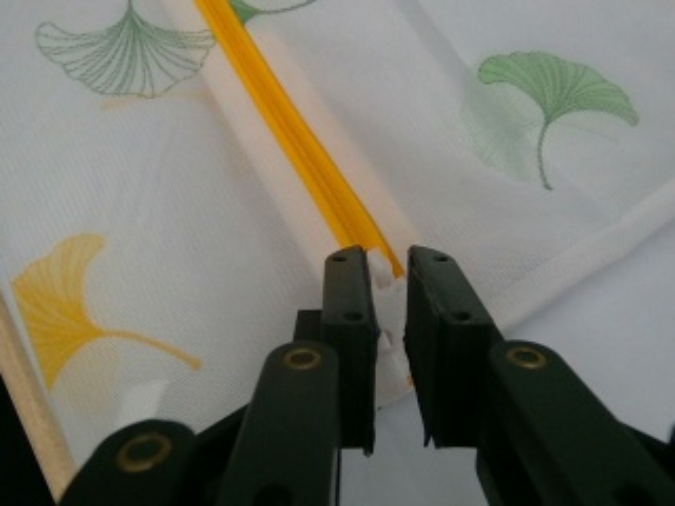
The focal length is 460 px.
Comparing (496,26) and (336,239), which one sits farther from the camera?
(496,26)

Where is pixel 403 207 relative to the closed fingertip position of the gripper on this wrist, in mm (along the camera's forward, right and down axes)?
(34, 10, -21)

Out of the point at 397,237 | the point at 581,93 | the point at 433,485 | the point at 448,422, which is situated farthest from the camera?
the point at 581,93

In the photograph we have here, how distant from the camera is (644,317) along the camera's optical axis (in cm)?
15.3

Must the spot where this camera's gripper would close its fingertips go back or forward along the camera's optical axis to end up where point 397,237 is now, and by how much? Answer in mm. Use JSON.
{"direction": "forward", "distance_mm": 26}

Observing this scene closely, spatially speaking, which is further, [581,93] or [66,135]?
[581,93]

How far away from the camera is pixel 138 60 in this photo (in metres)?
0.152

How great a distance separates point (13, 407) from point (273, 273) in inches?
2.81

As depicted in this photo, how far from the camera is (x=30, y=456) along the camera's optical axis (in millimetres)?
101

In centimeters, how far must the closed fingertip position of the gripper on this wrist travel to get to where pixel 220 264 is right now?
4.8

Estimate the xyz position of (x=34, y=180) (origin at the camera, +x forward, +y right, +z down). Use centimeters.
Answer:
(13.8, -9.0, -2.2)

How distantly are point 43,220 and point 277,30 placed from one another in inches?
3.88

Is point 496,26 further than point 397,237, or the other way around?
point 496,26

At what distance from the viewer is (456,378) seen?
72 millimetres

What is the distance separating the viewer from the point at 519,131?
0.165 metres

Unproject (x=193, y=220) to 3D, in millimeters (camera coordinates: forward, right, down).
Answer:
(141, -44, -10)

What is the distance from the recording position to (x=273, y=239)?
13.1 cm

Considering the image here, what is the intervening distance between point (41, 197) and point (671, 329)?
0.207 metres

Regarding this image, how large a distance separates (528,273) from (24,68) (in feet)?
0.570

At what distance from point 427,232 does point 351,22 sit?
85mm

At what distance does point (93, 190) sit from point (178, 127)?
3.2 centimetres

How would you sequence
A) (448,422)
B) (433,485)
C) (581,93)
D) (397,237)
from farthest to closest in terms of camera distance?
1. (581,93)
2. (397,237)
3. (433,485)
4. (448,422)

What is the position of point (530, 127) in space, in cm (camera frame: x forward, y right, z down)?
(16.7, 7.1, -4.6)

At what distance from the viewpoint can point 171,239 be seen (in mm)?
139

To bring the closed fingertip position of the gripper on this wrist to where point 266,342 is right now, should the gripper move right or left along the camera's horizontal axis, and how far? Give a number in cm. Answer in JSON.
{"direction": "left", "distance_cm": 2.9}

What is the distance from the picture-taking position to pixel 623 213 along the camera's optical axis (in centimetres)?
16.2

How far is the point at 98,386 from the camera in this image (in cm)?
10.8
